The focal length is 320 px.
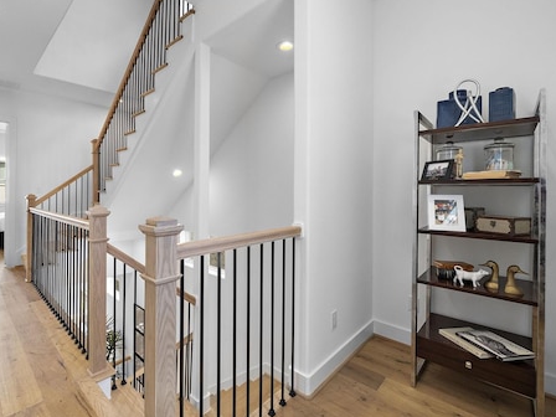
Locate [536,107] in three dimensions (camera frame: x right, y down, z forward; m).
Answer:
(1.35, -0.54, 1.74)

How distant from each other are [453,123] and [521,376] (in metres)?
1.35

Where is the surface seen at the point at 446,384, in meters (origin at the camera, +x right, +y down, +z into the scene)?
(0.98, 1.03, 2.01)

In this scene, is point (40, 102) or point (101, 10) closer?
point (101, 10)

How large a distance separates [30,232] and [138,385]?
2188 mm

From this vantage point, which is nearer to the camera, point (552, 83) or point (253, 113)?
point (552, 83)

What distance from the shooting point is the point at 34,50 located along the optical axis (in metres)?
3.28

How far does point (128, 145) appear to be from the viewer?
359 cm

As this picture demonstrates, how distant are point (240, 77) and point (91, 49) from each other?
2.78 metres

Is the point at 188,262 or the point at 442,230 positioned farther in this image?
the point at 188,262

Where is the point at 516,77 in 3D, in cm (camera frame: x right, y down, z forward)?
(144, -80, 199)

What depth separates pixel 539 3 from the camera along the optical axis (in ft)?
6.25

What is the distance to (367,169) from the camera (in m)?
2.49

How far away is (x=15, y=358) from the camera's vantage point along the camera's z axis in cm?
206

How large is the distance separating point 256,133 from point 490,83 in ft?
7.39

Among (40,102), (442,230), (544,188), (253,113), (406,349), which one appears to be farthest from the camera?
(40,102)

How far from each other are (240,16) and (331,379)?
97.7 inches

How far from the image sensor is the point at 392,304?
8.34 ft

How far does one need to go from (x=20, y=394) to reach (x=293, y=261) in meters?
1.71

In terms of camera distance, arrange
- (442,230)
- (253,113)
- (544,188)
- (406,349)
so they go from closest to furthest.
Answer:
(544,188) < (442,230) < (406,349) < (253,113)

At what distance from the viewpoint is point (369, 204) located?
2534 millimetres

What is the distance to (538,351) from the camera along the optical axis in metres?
1.58

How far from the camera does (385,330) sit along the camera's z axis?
8.46ft
